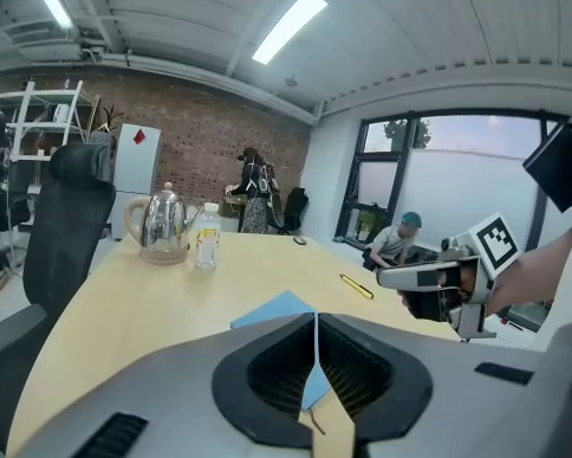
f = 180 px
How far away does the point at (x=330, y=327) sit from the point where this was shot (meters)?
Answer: 0.089 meters
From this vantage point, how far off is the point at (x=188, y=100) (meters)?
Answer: 2.465 meters
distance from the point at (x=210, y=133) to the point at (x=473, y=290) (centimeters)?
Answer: 350.7 centimeters
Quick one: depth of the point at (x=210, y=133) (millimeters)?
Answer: 2795 millimeters
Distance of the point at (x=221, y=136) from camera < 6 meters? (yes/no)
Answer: Yes
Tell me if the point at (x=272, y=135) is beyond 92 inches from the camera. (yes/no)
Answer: Yes
